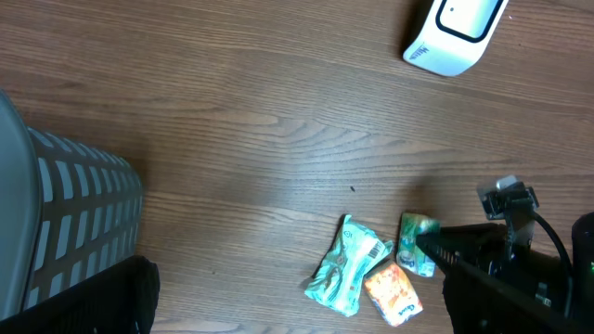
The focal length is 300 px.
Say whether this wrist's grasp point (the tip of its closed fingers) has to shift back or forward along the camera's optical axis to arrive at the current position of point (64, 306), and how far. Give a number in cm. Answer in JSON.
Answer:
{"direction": "back", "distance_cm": 3.3}

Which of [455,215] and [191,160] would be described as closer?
[191,160]

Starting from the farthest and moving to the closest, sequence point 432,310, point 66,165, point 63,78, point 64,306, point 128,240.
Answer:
point 432,310, point 63,78, point 128,240, point 66,165, point 64,306

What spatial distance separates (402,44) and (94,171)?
0.412m

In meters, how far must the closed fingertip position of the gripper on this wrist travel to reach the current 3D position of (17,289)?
0.131

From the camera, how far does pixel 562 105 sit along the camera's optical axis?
0.472 meters

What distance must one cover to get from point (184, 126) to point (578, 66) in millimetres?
611

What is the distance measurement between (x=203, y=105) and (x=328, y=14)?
0.215 metres

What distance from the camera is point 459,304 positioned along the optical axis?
0.088 meters

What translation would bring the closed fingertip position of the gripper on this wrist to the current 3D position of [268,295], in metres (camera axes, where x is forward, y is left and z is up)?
(0.313, 0.041, -0.139)

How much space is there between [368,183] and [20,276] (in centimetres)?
36.9

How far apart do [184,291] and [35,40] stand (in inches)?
14.51

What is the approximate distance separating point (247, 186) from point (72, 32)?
295 mm

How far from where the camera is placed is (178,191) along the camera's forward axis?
0.394 m

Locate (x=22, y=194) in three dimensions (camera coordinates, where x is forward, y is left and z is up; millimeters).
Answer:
(133, 123, -12)

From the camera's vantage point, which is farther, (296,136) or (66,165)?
(296,136)

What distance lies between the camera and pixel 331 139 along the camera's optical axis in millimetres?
421

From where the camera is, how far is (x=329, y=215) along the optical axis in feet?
1.376

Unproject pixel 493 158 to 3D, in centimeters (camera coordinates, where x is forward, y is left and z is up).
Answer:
(45.4, -29.5, 1.5)

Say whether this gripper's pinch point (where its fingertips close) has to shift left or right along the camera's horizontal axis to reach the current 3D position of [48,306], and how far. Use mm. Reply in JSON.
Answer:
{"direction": "left", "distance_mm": 51}

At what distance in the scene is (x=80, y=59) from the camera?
37.9 cm

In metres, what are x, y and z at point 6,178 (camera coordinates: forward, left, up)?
(0.132, 0.129, -0.005)

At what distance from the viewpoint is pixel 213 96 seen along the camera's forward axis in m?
0.400

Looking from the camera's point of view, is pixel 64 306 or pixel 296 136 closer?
pixel 64 306

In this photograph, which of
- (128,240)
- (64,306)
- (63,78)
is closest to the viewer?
(64,306)

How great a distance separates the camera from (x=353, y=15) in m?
0.427

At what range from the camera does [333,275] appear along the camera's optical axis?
0.393 metres
